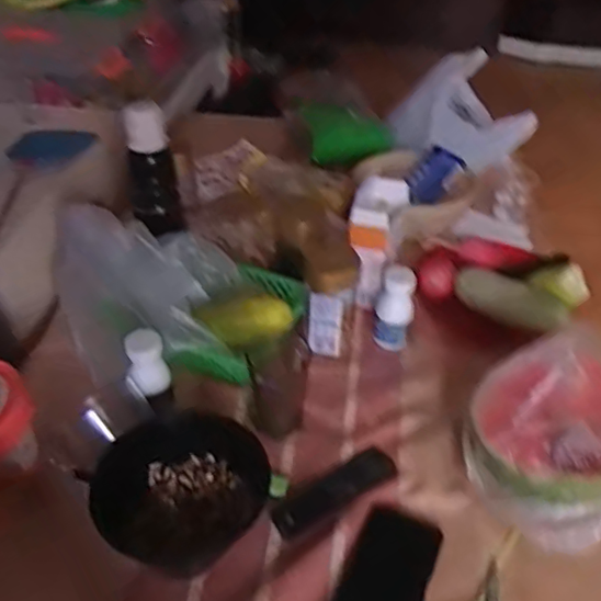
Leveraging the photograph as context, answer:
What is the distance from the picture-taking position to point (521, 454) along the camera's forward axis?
58.5 centimetres

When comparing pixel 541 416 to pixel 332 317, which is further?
pixel 332 317

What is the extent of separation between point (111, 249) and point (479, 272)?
49.7cm

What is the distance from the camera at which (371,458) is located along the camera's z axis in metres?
0.713

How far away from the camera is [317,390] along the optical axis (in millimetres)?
784

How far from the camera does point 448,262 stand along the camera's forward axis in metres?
0.916

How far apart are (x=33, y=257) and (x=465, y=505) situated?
0.620m

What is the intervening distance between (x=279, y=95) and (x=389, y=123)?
101.7 centimetres

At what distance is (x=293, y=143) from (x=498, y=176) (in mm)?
425

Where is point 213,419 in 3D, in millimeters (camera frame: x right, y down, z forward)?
(-94, 129, 687)

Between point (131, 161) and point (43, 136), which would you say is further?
point (43, 136)

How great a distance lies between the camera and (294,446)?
723 mm

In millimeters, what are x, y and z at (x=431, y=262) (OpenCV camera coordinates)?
(191, -55, 923)

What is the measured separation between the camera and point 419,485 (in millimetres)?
688

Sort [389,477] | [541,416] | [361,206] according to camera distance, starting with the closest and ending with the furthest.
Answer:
[541,416] < [389,477] < [361,206]

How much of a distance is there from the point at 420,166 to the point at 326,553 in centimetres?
69.8

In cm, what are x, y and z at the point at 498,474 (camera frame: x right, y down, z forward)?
(18.9, 16.6, 60.4)

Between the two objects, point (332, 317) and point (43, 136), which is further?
point (43, 136)

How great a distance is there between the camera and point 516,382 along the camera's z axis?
646mm

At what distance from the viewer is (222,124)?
4.715 ft

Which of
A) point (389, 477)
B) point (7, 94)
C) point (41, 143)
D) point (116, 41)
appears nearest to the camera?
point (389, 477)

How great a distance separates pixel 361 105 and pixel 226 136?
3.312 ft

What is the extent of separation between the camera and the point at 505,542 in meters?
0.638
